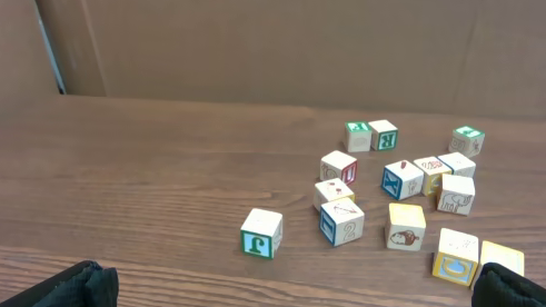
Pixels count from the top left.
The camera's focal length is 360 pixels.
<question>What's the z-distance of pixel (60, 50) from the camera?</question>
<answer>around 28.4 inches</answer>
<question>I wonder if pixel (443, 169) is further away from the camera than the green letter at (255, 249). (yes/no)</question>
<answer>yes</answer>
<question>Which of these two is further from the camera: the brown cardboard wall at (314, 20), pixel (361, 264)?</question>
<answer>the brown cardboard wall at (314, 20)</answer>
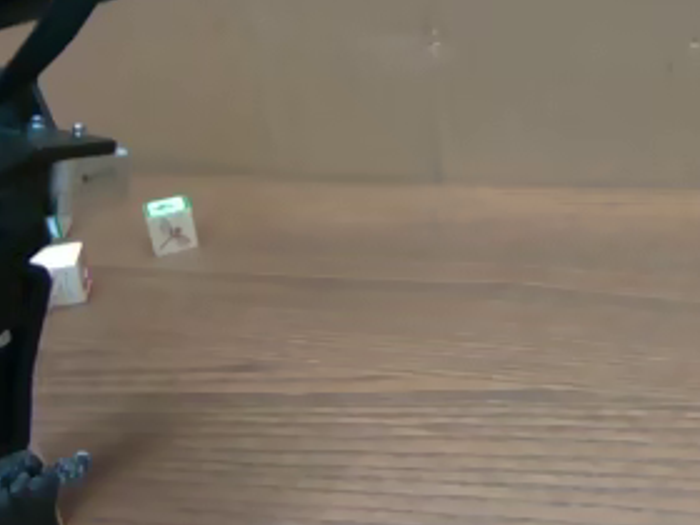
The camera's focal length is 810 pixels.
<question>What's the z-distance of pixel (128, 108) from the camera?</question>
<answer>around 28.9 inches</answer>
<question>I wonder if pixel (631, 243) is further away from the camera than pixel (351, 386). (yes/no)</question>
<answer>yes</answer>
<question>Which of these two is further from the camera: pixel (396, 128), pixel (668, 418)?</question>
<answer>pixel (396, 128)</answer>
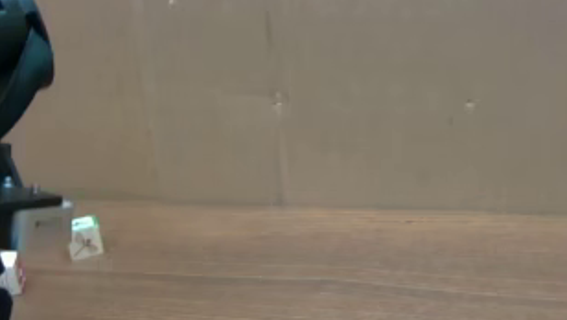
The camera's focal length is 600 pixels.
<question>What's the z-distance of the cardboard wall at (468, 41) from the camera?</question>
<answer>around 22.1 inches</answer>
<question>I wonder if pixel (83, 142) is further away from the camera than pixel (212, 284). (yes/no)</question>
<answer>yes</answer>
<question>Which of these two is further from the camera: pixel (429, 195), pixel (450, 285)?</question>
<answer>pixel (429, 195)</answer>
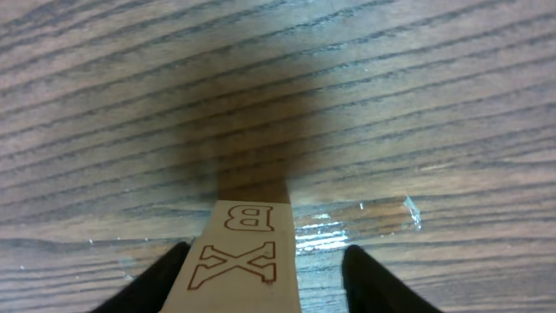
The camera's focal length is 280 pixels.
<question>What's the z-distance of the tower at (246, 248) from the camera?</question>
<answer>around 3.2 inches</answer>
